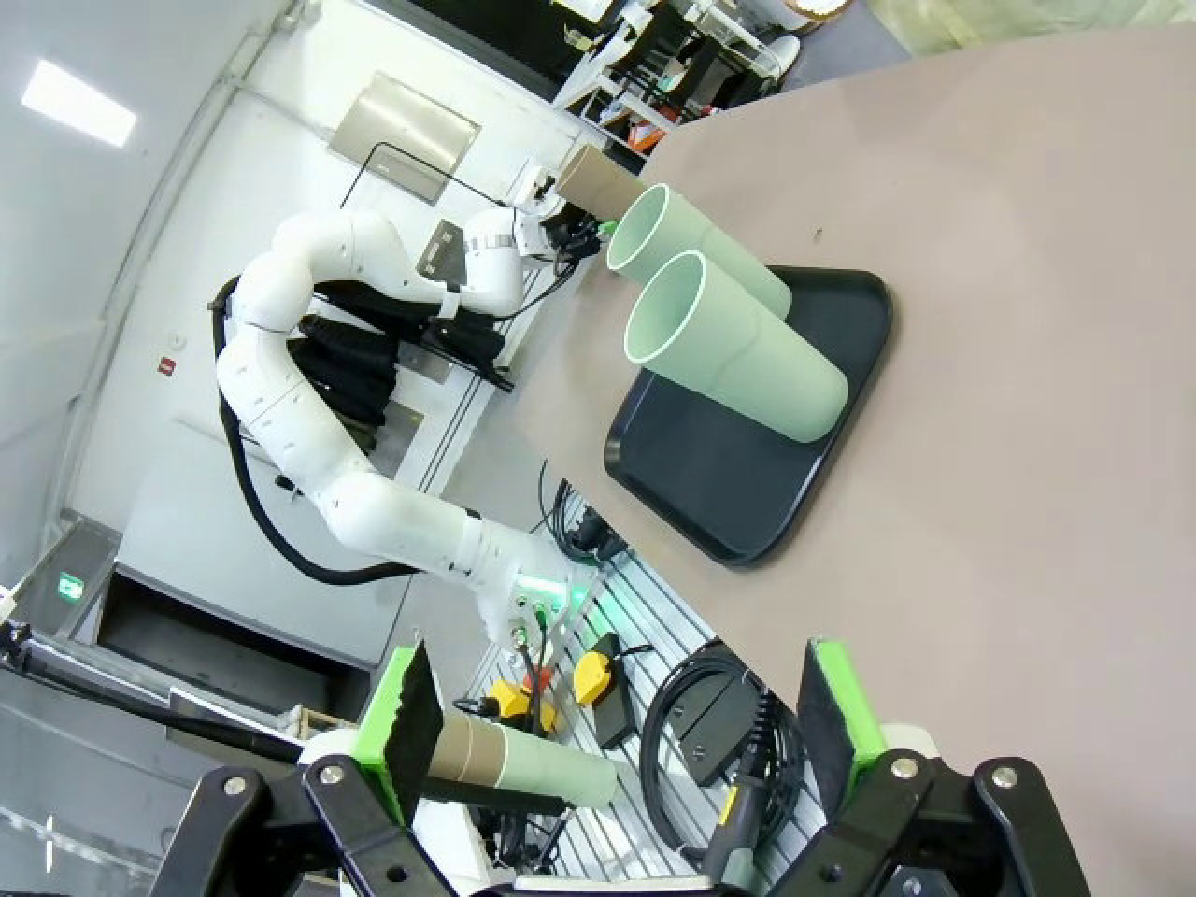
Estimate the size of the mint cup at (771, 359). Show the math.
Actual size: about 17.0 cm
Endpoints: (642, 295), (846, 397)
Size in pixels = sqrt((846 - 642)^2 + (397 - 295)^2) = 228 px
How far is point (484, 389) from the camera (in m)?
4.42
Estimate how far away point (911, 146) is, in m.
0.53
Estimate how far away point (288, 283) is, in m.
0.85
